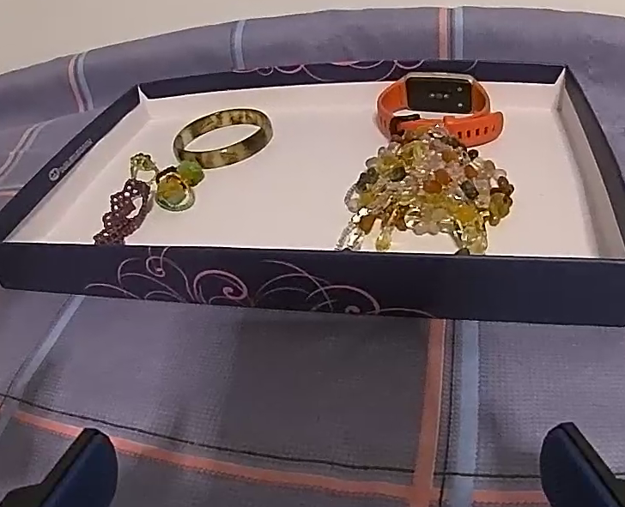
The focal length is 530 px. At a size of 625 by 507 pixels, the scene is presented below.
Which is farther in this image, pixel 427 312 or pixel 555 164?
pixel 555 164

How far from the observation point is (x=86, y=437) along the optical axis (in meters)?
0.10

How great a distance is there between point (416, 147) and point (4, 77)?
481mm

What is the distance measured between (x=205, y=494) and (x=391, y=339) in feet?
0.27

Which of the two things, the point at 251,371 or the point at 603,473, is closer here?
the point at 603,473

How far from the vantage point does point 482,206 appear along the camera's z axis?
213 mm

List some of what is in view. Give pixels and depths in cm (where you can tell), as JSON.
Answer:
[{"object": "green bangle", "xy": [224, 138]}, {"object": "purple bead bracelet", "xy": [123, 213]}, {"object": "orange watch", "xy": [436, 108]}, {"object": "dark blue tray", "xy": [323, 292], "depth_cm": 19.2}]

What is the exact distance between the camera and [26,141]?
1.294ft

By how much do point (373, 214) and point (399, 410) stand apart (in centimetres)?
9.5

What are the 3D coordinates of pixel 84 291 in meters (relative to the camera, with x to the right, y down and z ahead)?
(-0.106, 0.017, 0.230)

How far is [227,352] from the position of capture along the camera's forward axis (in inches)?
7.55

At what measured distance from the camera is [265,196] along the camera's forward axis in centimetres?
26.8

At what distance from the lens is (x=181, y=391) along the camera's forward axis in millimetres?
180

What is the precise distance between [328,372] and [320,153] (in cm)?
15.0

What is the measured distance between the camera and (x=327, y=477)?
14.6cm

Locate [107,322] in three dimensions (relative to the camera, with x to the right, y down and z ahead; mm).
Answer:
(-89, 29, 216)

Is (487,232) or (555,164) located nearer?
(487,232)

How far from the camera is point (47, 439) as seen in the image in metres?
0.17
